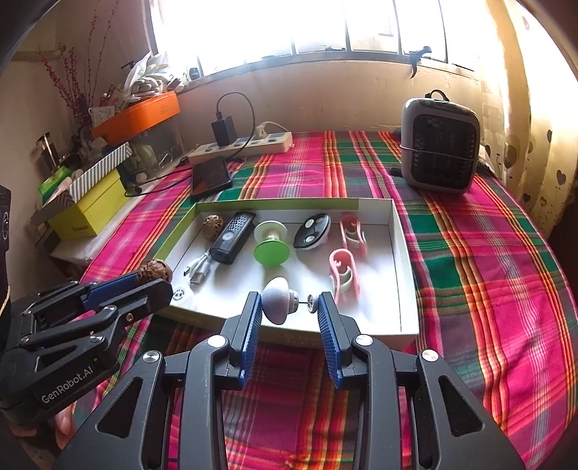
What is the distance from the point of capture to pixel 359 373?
2.60 inches

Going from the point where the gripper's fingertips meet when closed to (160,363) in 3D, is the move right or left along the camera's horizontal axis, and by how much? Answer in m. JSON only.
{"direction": "left", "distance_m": 0.047}

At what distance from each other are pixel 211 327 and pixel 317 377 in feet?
0.30

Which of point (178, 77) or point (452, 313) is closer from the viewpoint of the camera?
point (452, 313)

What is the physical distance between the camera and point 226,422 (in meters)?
0.12

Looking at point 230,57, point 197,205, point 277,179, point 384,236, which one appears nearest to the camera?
point 384,236

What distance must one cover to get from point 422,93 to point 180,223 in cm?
62.6

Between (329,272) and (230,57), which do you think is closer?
(329,272)

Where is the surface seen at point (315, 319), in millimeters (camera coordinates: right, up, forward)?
(22, -62, 171)

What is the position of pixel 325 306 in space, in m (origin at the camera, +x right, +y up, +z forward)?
(0.019, -0.031, 0.106)

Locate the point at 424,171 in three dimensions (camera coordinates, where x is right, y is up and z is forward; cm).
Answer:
(18.7, 9.8, 25.1)

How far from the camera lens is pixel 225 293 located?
0.20 meters

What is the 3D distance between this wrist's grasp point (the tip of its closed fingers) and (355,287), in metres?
0.07

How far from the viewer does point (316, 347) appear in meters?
0.15

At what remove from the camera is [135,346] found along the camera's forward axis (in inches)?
6.65

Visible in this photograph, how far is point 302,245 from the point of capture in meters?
0.21

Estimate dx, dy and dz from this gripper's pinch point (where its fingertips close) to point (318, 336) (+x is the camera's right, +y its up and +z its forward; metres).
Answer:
(0.018, -0.022, 0.002)

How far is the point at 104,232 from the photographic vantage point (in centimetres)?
35.8

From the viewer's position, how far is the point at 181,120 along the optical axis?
56.1 cm

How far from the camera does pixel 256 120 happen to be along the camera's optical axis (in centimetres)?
55.5

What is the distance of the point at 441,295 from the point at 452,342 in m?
0.05

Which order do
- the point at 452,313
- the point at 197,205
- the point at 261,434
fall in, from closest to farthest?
the point at 261,434 → the point at 452,313 → the point at 197,205

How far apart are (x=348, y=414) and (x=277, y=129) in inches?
22.88

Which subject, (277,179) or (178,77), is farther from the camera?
(178,77)

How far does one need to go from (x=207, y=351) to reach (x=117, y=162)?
1.726ft

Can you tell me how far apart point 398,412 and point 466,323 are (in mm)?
155

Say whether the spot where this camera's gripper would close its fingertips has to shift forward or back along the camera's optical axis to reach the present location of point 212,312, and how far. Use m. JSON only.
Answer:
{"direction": "forward", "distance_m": 0.060}
